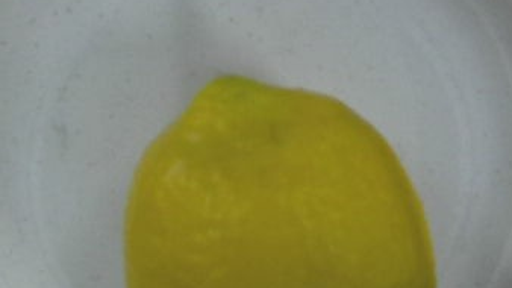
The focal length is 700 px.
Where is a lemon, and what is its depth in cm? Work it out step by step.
Position in the image: (282, 264)
Opposite edges: (126, 257), (432, 257)
Span in the image = 432 − 126 = 306 px
Actual span ≈ 6.2 cm
Depth = focal length × actual span / span in the image = 700 × 6.2 / 306 = 14.2 cm
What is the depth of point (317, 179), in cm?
13.1
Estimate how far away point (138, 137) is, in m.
0.183
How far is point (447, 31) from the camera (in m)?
0.181
